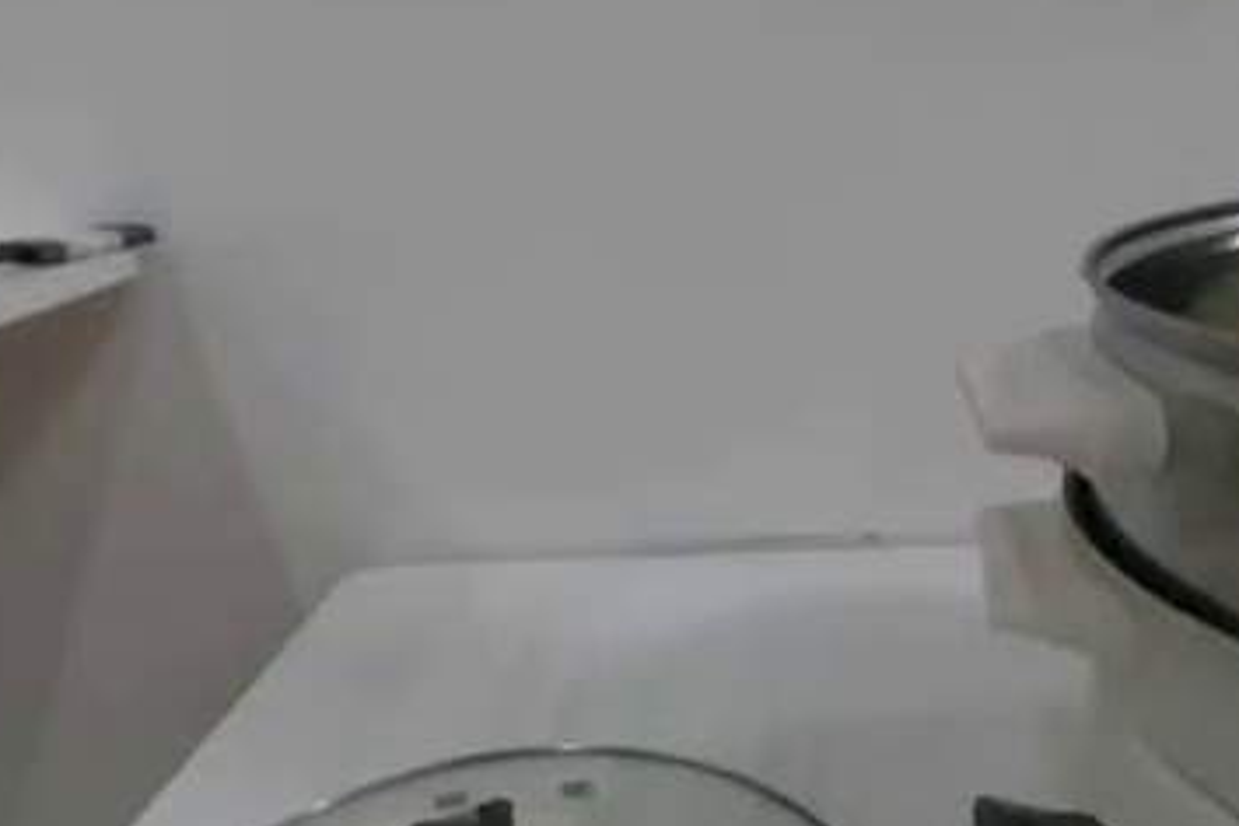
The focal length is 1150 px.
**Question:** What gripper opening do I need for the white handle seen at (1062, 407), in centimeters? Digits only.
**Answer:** 4.2

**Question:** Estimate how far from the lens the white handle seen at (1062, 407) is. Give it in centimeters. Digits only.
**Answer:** 30.2

